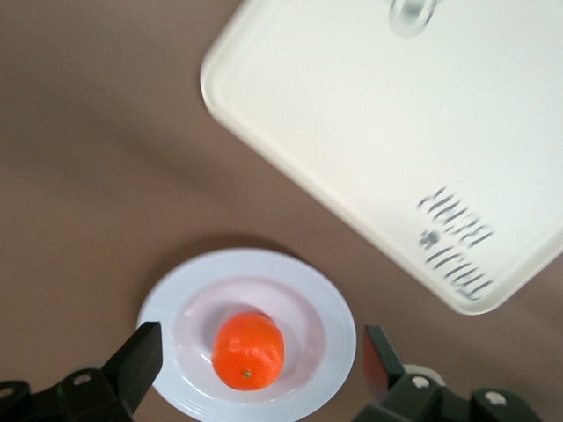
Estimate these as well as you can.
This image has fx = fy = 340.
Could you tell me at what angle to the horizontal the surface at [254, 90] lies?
About 1 degree.
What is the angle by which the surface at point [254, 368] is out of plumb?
About 80 degrees.
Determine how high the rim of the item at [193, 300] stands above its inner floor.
About 1.7 centimetres.
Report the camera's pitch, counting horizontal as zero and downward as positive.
About 73 degrees.
